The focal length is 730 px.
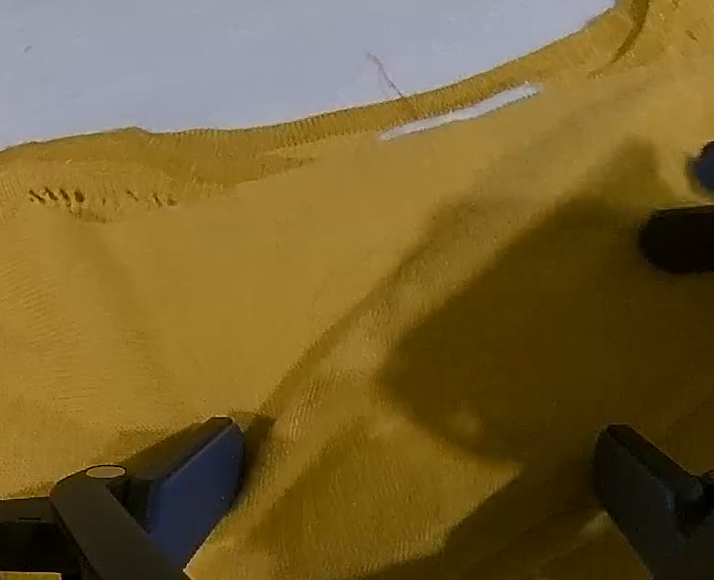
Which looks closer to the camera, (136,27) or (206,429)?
(206,429)

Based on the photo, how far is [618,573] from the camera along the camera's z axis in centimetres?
13.1

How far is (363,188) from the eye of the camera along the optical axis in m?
0.183

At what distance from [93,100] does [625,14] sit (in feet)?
0.606

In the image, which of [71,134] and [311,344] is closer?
[311,344]

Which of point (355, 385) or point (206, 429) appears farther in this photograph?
point (355, 385)

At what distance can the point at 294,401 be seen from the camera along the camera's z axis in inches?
5.81

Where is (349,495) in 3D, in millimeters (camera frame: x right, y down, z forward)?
(-2, 40, 137)

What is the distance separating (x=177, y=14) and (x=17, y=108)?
0.063 metres

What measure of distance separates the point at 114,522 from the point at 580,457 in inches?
3.80

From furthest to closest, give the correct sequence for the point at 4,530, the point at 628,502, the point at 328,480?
1. the point at 328,480
2. the point at 628,502
3. the point at 4,530

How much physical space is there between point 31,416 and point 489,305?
0.340ft

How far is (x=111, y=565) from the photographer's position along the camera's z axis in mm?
77

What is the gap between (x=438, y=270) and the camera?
16.8cm

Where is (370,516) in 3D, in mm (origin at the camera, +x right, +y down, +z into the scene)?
(2, 43, 135)

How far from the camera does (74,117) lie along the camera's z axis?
0.644 feet

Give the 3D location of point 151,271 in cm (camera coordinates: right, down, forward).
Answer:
(-4.8, -0.4, 16.4)

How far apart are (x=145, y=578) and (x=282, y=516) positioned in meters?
0.060

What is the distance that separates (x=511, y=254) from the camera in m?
0.171

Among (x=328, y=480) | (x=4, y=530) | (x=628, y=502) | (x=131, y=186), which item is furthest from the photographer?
(x=131, y=186)

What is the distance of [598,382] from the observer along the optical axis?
0.505 feet

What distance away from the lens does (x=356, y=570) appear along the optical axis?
128 millimetres

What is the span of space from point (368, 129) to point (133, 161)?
65 mm
